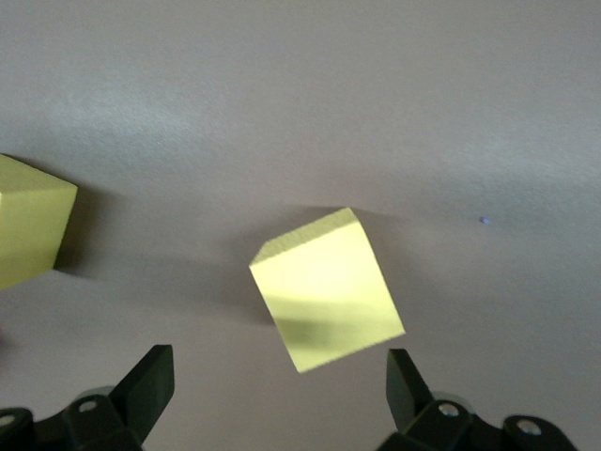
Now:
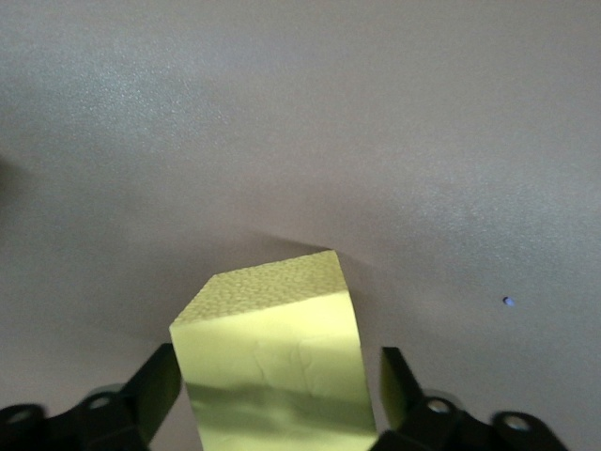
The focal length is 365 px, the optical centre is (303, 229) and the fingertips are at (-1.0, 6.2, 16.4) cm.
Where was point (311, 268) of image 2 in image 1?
[333, 219]
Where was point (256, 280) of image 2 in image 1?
[297, 235]
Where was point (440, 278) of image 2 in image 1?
[429, 212]
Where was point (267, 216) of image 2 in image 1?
[295, 192]
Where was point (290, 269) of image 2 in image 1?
[319, 223]
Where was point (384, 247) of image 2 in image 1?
[382, 197]
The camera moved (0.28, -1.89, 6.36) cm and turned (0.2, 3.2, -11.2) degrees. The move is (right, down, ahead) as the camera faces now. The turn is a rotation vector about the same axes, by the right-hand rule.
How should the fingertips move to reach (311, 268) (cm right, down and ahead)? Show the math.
Match in image 1: (333, 219)
Lens distortion: small
Without the rotation = (333, 219) rotated by (-0.2, -3.2, 11.2) degrees = (314, 224)
Disparity in y = 224 − 268 = -44 px
Pixels from centre = 224 − 229 = -5 px
Depth = (focal length × move down − pixels from centre × move ahead) / disparity = (365 × (-1.89) − (-5) × 6.36) / (-44) = (-689.85 − (-31.8)) / (-44) = -658.05 / (-44) = 15.0 cm
Right of the camera = (x − centre x) × depth / focal length = (311 − 303) × 15.0 / 365 = 0.3 cm
Down from the camera = (y − centre y) × depth / focal length = (268 − 229) × 15.0 / 365 = 1.6 cm
Offset = (right, down, depth) − fingertips = (0.3, 1.6, 15.0) − (-1.0, 6.2, 16.4) = (1.3, -4.6, -1.4) cm
Between the fingers? no
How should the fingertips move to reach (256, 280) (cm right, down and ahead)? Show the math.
Match in image 1: (297, 235)
Lens distortion: small
Without the rotation = (297, 235) rotated by (-0.2, -3.2, 11.2) degrees = (276, 233)
Disparity in y = 233 − 280 = -47 px
Pixels from centre = 233 − 229 = 4 px
Depth = (focal length × move down − pixels from centre × move ahead) / disparity = (365 × (-1.89) − 4 × 6.36) / (-47) = (-689.85 − 25.44) / (-47) = -715.29 / (-47) = 15.2 cm
Right of the camera = (x − centre x) × depth / focal length = (256 − 303) × 15.2 / 365 = -2.0 cm
Down from the camera = (y − centre y) × depth / focal length = (280 − 229) × 15.2 / 365 = 2.1 cm
Offset = (right, down, depth) − fingertips = (-2.0, 2.1, 15.2) − (-1.0, 6.2, 16.4) = (-1.0, -4.1, -1.2) cm
Between the fingers? no
